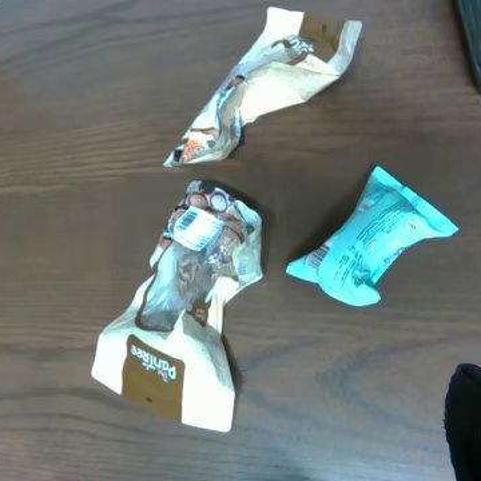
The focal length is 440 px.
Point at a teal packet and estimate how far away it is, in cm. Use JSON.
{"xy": [393, 219], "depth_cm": 34.8}
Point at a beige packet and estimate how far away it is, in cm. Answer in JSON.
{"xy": [162, 361], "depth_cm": 37.6}
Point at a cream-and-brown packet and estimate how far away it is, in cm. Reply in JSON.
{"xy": [295, 60], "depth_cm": 40.6}
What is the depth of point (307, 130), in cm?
44.4
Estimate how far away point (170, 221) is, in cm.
43.8
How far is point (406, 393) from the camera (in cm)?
34.6
